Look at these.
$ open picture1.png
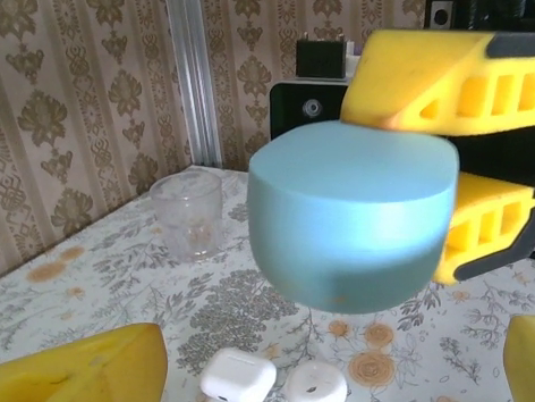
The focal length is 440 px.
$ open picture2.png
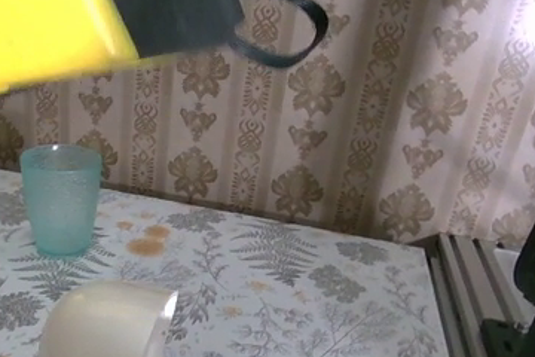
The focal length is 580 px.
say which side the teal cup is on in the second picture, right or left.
Left

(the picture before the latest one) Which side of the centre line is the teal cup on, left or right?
Right

